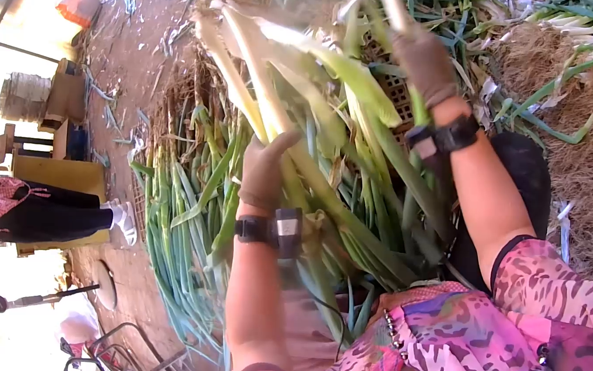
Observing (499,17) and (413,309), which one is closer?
(413,309)

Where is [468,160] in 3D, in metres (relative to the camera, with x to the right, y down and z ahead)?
(0.210, -0.030, 0.281)

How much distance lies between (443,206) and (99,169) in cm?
207.2

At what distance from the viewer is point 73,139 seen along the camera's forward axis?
1.67m

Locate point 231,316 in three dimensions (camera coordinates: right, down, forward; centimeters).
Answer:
(-8.9, 17.9, 33.1)

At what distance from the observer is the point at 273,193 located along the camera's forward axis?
39.0 centimetres

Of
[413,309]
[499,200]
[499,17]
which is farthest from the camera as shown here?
[499,17]

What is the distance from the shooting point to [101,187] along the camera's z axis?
1553mm

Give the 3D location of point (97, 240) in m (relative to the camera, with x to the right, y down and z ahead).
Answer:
(-1.577, 0.433, 1.694)

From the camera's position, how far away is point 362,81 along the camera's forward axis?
25.7cm

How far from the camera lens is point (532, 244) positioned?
214 mm

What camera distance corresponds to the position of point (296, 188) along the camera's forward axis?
1.314ft

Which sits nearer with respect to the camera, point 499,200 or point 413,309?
point 499,200

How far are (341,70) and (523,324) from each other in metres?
0.30

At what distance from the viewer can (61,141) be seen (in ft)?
5.48

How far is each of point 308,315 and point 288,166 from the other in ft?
1.00

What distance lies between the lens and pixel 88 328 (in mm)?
1764

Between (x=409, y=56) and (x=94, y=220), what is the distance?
177.4 cm

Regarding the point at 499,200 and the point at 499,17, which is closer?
the point at 499,200

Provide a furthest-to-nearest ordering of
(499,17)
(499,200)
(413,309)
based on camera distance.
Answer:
(499,17) → (413,309) → (499,200)

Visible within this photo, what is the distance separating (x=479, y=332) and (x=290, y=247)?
0.870ft

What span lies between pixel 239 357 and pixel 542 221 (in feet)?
1.61

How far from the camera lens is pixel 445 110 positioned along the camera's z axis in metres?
0.29
